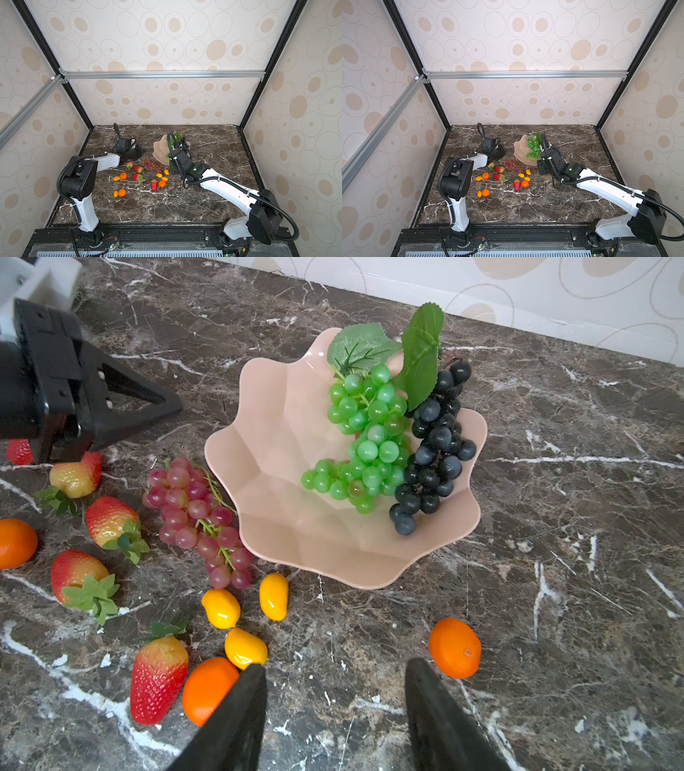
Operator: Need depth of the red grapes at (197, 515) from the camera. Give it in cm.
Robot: 26.5
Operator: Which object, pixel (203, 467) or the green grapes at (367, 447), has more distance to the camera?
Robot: pixel (203, 467)
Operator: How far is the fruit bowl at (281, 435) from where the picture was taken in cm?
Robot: 31.0
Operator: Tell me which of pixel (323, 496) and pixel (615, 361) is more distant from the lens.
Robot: pixel (615, 361)
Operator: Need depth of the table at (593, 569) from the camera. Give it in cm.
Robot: 29.7
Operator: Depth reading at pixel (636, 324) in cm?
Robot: 39.0
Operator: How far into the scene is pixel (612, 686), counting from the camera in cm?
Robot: 26.1
